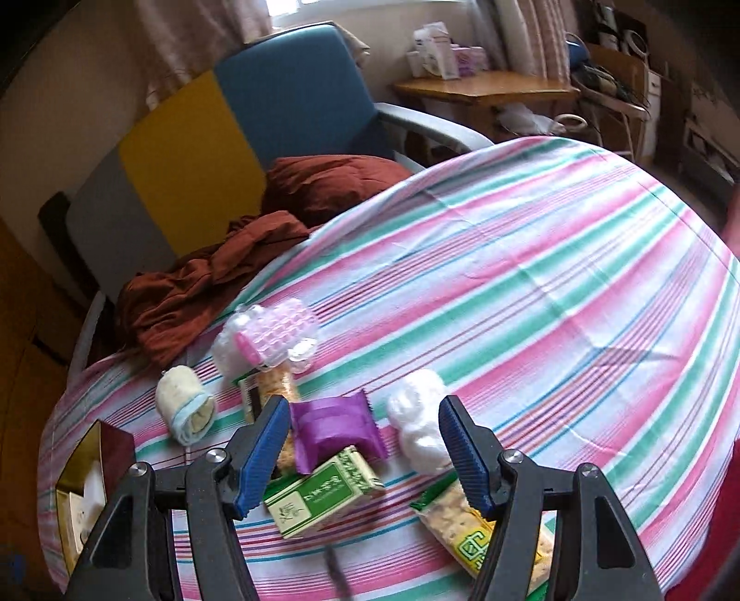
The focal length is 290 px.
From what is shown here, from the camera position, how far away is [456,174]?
32.3 centimetres

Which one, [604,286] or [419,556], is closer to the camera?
[419,556]

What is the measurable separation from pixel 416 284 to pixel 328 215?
0.881ft

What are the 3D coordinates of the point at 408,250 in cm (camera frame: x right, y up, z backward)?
(4.6, 7.4, -28.3)

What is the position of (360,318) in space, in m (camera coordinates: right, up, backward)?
(-0.003, 0.003, -0.254)

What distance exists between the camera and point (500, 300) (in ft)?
0.726

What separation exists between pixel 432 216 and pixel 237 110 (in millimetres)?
680

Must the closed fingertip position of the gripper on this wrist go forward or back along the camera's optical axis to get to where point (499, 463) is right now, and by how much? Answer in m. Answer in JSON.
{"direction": "back", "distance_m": 0.062}

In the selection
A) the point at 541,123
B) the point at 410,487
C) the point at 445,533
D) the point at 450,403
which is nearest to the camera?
the point at 450,403

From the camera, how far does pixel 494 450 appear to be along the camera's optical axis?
2.84 inches

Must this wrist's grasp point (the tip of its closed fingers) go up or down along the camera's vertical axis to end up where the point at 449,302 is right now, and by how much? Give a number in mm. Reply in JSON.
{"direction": "up", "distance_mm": 54}

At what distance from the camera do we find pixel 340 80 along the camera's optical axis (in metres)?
0.583

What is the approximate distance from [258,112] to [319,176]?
393 millimetres

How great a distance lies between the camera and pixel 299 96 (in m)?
0.586

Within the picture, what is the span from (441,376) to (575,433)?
0.366 ft

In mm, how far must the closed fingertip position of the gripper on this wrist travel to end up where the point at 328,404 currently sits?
62

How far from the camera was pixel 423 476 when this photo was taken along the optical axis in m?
0.164

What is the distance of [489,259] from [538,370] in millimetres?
119

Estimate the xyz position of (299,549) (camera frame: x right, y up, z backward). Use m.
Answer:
(-0.045, -0.161, -0.151)

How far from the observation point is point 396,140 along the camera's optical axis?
101.7 centimetres

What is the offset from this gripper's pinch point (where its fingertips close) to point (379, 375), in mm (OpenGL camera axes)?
(12, -5, -89)

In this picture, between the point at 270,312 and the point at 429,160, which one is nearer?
the point at 270,312

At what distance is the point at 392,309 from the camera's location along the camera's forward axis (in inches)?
9.80

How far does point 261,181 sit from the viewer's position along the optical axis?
0.703 m

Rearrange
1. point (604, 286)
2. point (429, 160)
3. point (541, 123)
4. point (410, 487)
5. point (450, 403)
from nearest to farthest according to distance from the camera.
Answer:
point (450, 403) → point (410, 487) → point (604, 286) → point (541, 123) → point (429, 160)

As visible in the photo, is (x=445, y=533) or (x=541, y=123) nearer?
(x=445, y=533)

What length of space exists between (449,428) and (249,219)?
0.574 metres
